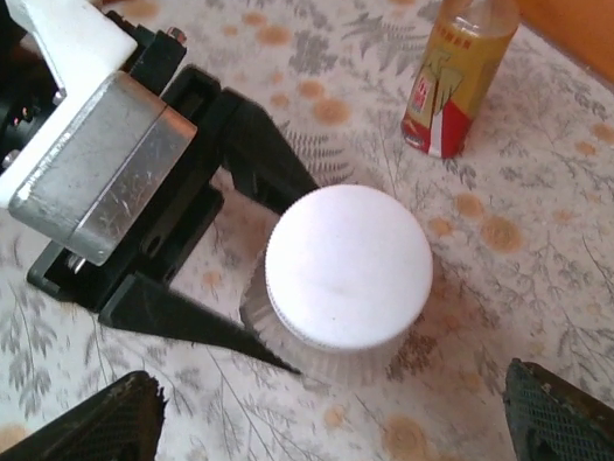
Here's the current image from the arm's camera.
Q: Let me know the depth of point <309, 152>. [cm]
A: 45.4 centimeters
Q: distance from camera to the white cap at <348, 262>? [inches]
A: 4.0 inches
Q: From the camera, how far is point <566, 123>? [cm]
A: 49.2 centimeters
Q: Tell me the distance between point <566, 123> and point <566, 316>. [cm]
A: 24.1 centimeters
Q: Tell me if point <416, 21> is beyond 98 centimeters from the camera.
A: no
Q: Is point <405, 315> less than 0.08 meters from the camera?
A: no
